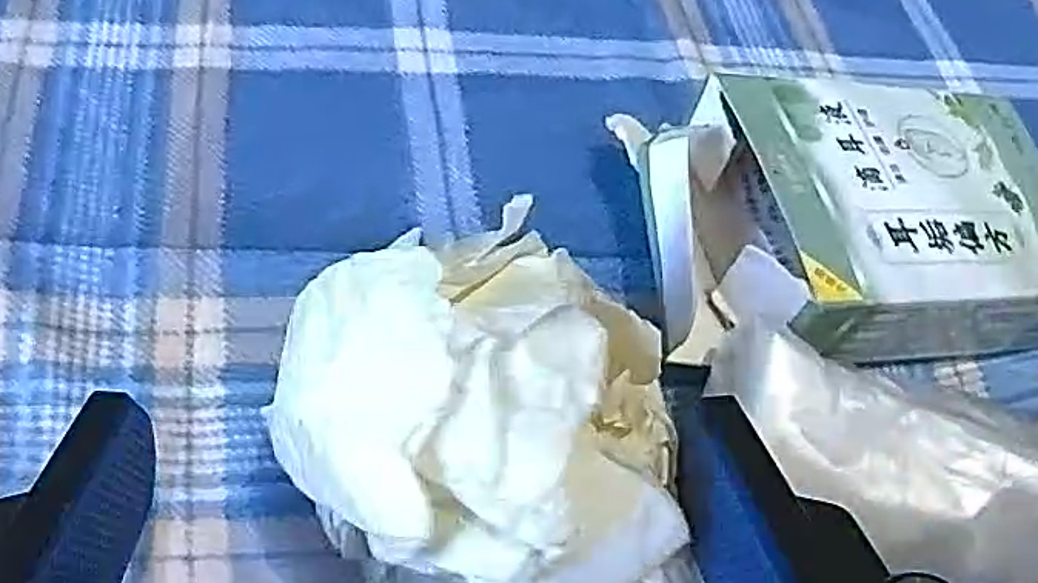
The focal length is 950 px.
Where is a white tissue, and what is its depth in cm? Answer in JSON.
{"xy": [464, 411], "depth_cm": 10.6}
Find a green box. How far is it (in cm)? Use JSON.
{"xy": [918, 223], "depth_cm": 15.8}
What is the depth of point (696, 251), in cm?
15.1
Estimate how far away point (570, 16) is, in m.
0.219
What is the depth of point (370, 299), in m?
0.115
